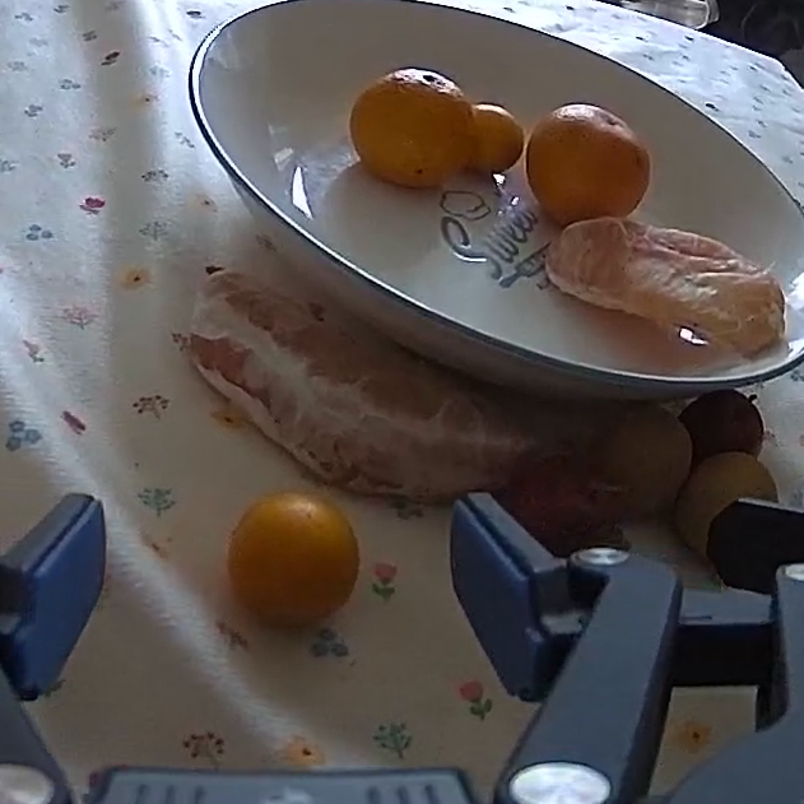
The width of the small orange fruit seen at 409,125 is 38 mm.
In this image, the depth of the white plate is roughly 273 mm.
